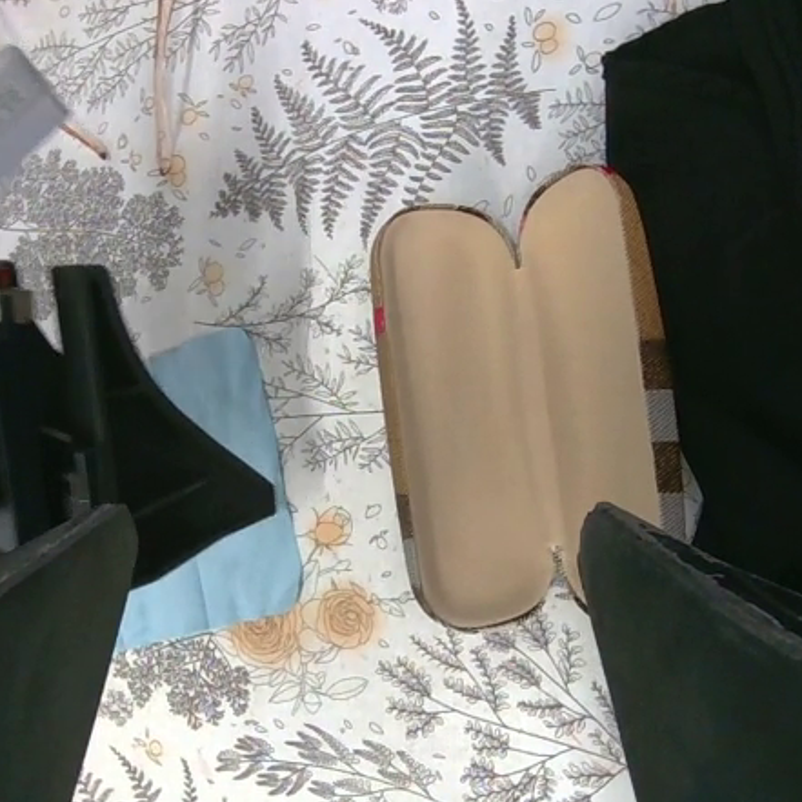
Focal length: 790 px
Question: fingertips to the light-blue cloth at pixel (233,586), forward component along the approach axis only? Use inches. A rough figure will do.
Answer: About 4 in.

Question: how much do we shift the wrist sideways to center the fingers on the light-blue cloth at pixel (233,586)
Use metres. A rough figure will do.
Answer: 0.06 m left, more or less.

